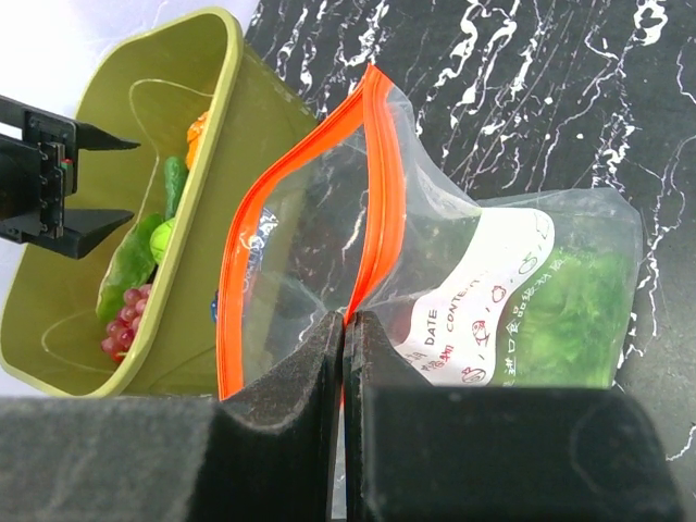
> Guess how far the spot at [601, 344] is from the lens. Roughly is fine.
32 cm
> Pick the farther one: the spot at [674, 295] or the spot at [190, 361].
The spot at [190, 361]
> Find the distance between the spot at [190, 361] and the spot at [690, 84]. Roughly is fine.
46 cm
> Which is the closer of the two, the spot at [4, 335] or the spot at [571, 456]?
The spot at [571, 456]
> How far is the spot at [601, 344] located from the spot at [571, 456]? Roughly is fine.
33 cm
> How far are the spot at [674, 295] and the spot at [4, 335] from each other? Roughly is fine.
61 cm
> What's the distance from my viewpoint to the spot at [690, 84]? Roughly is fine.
34 cm
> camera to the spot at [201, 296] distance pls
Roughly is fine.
41 cm
